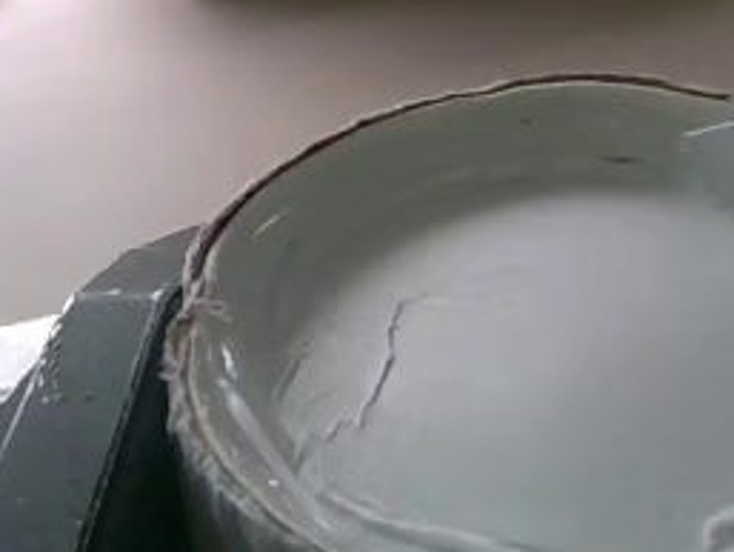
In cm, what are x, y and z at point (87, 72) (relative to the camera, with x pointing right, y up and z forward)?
(-7.9, 5.8, 32.2)

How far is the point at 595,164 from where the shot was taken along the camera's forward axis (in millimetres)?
80

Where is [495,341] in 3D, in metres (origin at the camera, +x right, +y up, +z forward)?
(0.008, -0.004, 0.073)

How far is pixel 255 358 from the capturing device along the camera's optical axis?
7.2 cm

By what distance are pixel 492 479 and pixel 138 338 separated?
0.082 feet

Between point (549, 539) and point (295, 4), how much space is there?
298 mm

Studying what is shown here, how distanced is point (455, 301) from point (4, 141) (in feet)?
0.79

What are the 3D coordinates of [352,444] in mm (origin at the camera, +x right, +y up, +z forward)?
(-1, -10, 67)

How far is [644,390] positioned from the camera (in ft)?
0.23

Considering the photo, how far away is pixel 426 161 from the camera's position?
3.20 inches

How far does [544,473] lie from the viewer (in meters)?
0.07

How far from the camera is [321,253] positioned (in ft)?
0.26

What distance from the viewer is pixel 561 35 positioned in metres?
0.30

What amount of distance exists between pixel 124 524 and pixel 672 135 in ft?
0.15

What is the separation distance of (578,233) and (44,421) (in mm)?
37

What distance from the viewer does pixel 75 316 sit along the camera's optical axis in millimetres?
78

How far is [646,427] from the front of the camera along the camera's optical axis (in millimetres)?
67
